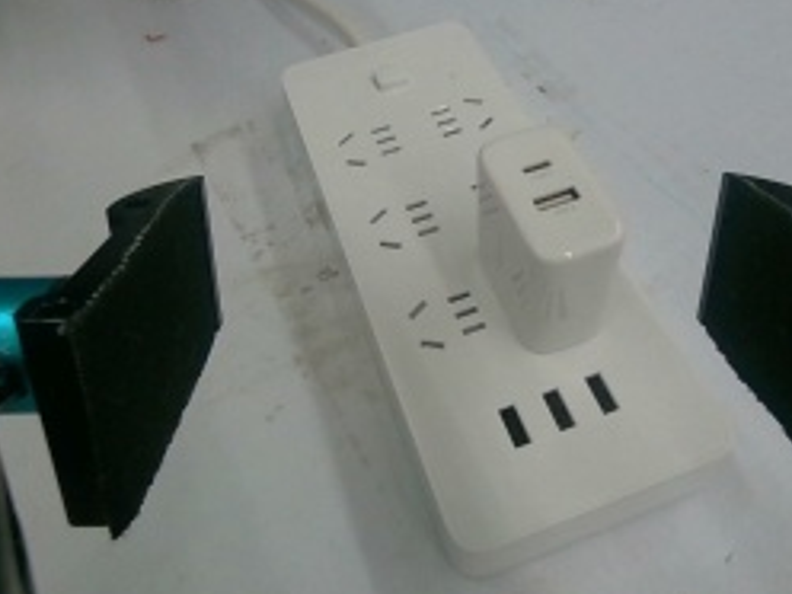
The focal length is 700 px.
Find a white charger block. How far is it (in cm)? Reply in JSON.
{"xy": [547, 218], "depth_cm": 18.3}
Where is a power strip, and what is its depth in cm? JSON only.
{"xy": [566, 435], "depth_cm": 19.7}
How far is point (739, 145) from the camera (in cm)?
29.6
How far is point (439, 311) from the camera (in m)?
0.224
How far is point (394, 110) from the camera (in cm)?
28.1
